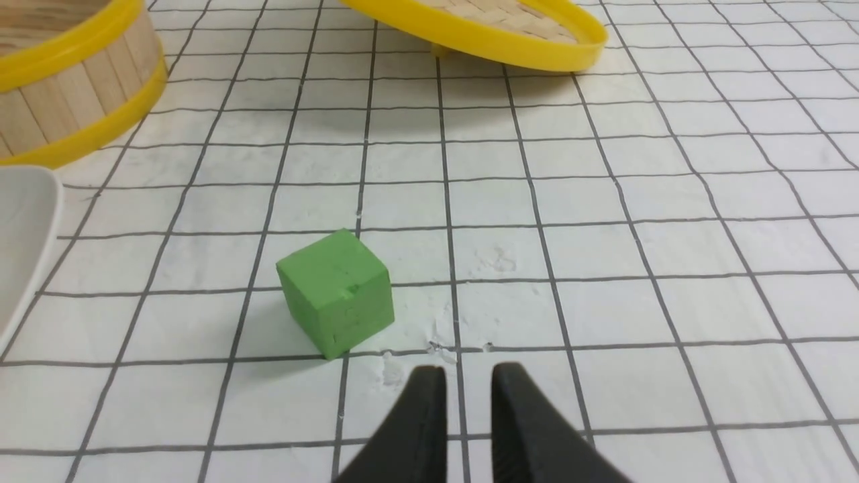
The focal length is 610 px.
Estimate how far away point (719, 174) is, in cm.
32.2
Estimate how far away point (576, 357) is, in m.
0.240
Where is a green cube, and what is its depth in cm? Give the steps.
Pixel: (335, 279)
Endpoints: (311, 244), (366, 338)
Span in the image = √((366 − 311)² + (338 − 244)²) = 109 px
Actual span ≈ 4.3 cm
Distance = focal length × actual span ÷ span in the image = 610 × 4.3 ÷ 109 = 24.1 cm
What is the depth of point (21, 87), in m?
0.300
